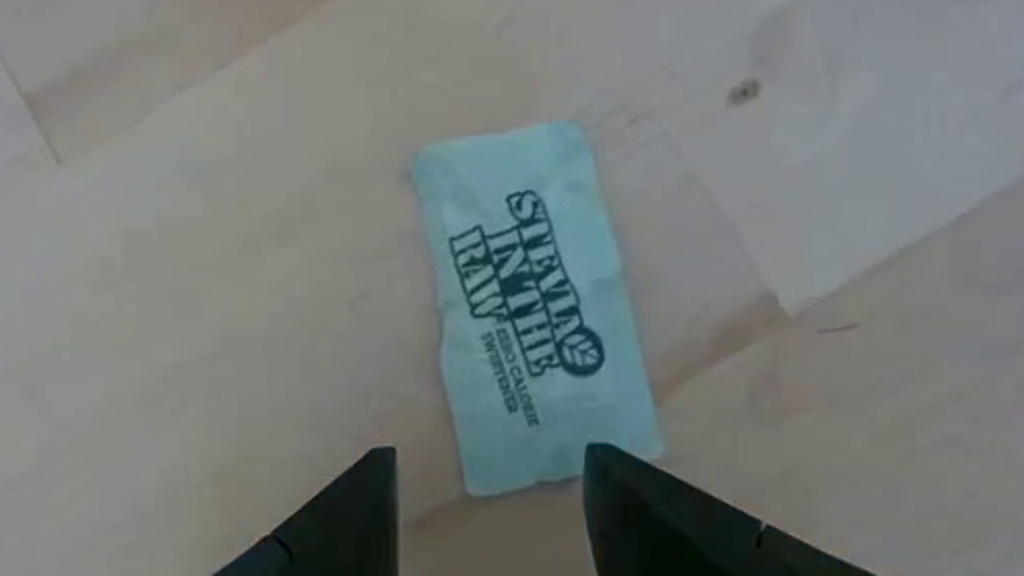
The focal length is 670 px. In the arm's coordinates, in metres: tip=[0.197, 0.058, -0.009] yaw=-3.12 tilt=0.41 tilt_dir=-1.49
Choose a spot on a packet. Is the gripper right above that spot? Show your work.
Packet: at (537, 308)
Spot straight below the gripper: (484, 463)
Gap right in the picture ≈ 0.009 m
Gap up in the picture ≈ 0.027 m
Picture right, in the arm's axes = (cos(yaw), sin(yaw)) = (cos(-3.12), sin(-3.12)) = (-1.000, -0.022)
Picture up, in the arm's axes = (-sin(yaw), cos(yaw)) = (0.022, -1.000)
Move = gap right × picture right + gap up × picture up = 0.009 × (-1.000, -0.022) + 0.027 × (0.022, -1.000) = (-0.008, -0.027) m
New position = tip + move = (0.197, 0.058) + (-0.008, -0.027) = (0.189, 0.031) m
Distance to move = √((-0.008)² + (-0.027)²) = 0.028 m
Lined up (within 0.02 m)? 0.028 ≥ 0.02, so no
